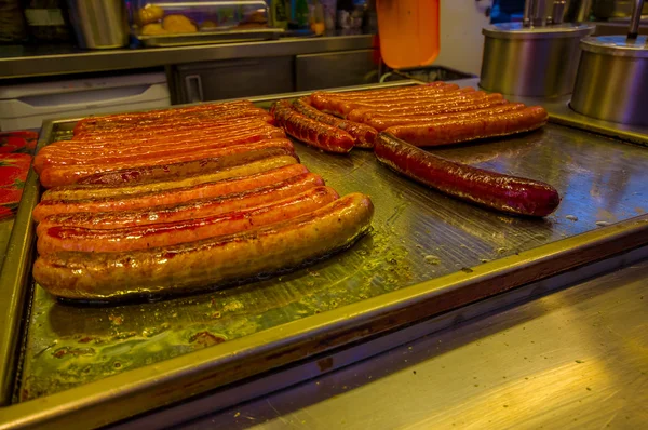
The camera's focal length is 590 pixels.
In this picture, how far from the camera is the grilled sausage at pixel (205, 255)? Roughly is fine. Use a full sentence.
The range from the camera to the grilled sausage at pixel (205, 255) is 43 centimeters.
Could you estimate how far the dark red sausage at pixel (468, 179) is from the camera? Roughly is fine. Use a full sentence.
From where the picture was taken, the dark red sausage at pixel (468, 179) is about 54 centimeters away.
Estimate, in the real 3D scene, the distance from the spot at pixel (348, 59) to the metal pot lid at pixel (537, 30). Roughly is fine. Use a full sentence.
The direct distance between the spot at pixel (348, 59) and the metal pot lid at pixel (537, 30) works out to 44 centimeters.
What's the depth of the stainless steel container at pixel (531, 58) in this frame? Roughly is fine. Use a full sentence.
From the viewpoint of this photo, the stainless steel container at pixel (531, 58) is 84 centimeters away.
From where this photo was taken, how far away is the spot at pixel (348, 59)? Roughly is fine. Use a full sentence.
The spot at pixel (348, 59) has a depth from the camera of 119 centimeters.
